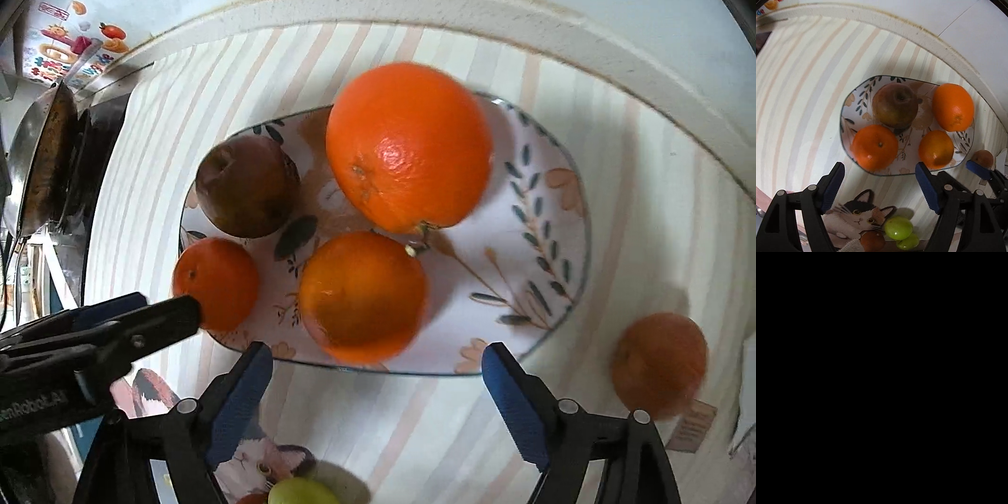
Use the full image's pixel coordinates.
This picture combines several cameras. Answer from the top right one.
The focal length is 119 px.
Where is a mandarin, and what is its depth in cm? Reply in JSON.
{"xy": [875, 146], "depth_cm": 14.2}
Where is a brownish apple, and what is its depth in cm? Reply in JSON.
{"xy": [895, 104], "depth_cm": 13.7}
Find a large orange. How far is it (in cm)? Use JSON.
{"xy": [953, 107], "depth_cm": 14.7}
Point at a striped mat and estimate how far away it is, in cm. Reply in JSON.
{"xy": [791, 106], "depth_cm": 17.2}
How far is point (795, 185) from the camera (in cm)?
17.5
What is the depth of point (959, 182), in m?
0.104
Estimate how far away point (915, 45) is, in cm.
20.9
